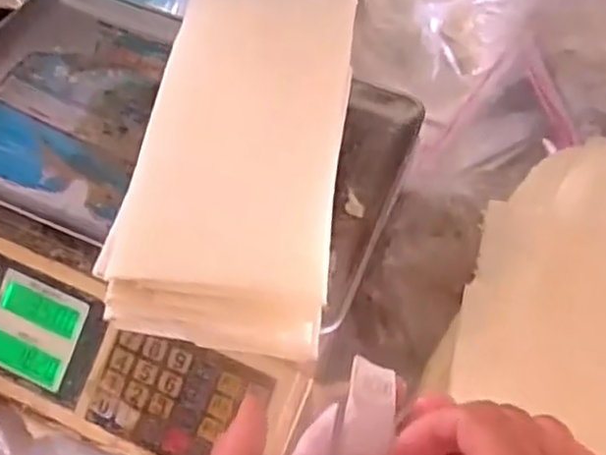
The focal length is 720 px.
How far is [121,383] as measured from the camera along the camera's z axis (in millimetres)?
452

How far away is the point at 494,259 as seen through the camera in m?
0.531

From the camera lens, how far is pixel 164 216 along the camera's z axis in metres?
0.394

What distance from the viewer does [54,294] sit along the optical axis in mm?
467

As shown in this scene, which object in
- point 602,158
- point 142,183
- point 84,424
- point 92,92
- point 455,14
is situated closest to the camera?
point 142,183

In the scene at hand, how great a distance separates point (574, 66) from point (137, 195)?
542 mm

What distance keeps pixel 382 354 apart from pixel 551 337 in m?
0.122

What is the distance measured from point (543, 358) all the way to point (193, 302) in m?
0.250

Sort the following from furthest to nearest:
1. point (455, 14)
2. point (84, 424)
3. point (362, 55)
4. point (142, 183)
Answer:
point (362, 55), point (455, 14), point (84, 424), point (142, 183)

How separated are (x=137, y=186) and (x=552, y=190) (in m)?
0.336

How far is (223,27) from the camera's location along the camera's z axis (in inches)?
18.42

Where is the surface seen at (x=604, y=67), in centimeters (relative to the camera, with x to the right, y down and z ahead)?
(30.6, -16.3, 75.7)

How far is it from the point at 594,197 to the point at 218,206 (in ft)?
1.055

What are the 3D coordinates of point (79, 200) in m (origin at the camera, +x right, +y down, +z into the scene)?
(-0.151, -0.018, 0.471)

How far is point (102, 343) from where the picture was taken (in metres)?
0.454

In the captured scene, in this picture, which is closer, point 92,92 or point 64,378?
point 64,378

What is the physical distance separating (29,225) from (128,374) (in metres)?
0.120

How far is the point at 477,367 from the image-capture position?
0.476m

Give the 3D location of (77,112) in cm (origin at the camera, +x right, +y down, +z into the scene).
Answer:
(-16.8, -8.5, 51.9)

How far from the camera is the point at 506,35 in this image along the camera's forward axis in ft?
2.454

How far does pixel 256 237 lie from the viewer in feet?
1.298

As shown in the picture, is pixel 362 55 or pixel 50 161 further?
pixel 362 55

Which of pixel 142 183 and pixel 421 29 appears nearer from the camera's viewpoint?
pixel 142 183
